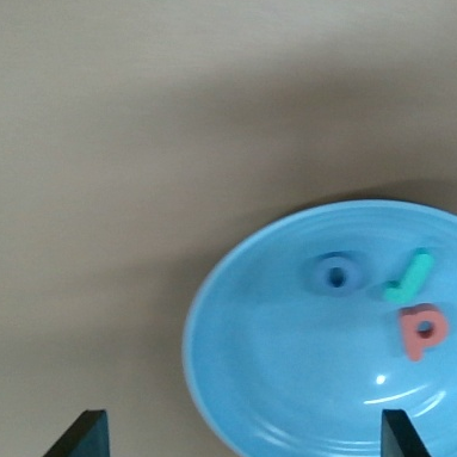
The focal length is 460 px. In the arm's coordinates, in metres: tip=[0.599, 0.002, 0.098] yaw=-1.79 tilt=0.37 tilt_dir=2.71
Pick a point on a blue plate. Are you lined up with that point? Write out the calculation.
Blue plate: pixel (297, 358)
Where the gripper would land: (269, 284)
Error right in the picture: about 0.015 m
Error up in the picture: about -0.050 m
Picture right, in the arm's axes = (cos(yaw), sin(yaw)) = (cos(-1.79), sin(-1.79)) = (-0.217, -0.976)
Picture up, in the arm's axes = (-sin(yaw), cos(yaw)) = (0.976, -0.217)
Move = error right * picture right + error up * picture up = 0.015 * (-0.217, -0.976) + (-0.050) * (0.976, -0.217) = (-0.052, -0.004) m
Target = tip + move = (0.599, 0.002) + (-0.052, -0.004) = (0.547, -0.002) m
Length of the move = sqrt((-0.052)^2 + (-0.004)^2) = 0.052 m
Lined up (within 0.02 m)? 0.052 >= 0.02, so no
